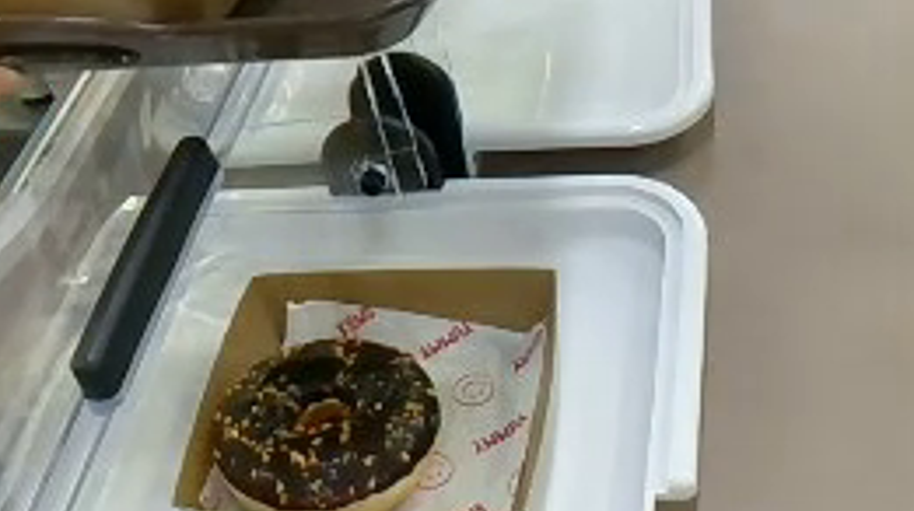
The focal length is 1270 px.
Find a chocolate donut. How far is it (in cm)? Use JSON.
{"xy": [327, 432], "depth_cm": 50.6}
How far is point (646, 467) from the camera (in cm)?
48.7
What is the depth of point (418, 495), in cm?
50.1
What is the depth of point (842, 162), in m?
0.612
